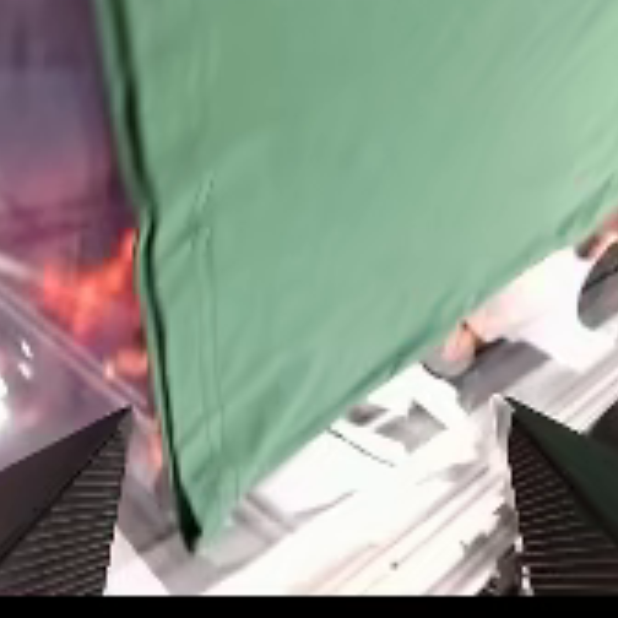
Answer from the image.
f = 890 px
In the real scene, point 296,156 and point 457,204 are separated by 13.8 cm, point to point.
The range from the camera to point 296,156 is 31.5 cm.
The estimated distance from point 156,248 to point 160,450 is 9.9 cm.
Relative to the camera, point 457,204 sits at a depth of 42.9 cm.
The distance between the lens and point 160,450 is 34.8 cm.
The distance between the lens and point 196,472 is 37.1 cm.
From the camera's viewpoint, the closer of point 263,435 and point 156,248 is point 156,248.
